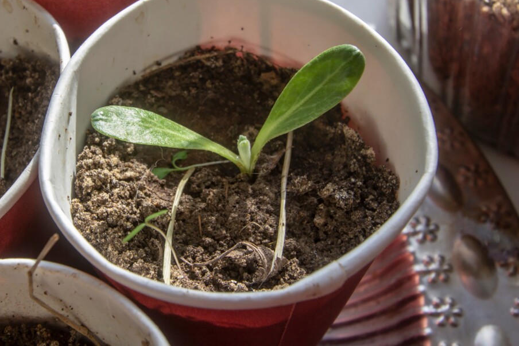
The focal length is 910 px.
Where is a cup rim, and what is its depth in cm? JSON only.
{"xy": [259, 297], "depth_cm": 16.1}
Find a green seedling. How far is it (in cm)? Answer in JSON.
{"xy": [279, 121], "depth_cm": 19.4}
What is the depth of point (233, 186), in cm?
20.2
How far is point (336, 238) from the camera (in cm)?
18.9
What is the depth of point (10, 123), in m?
0.229
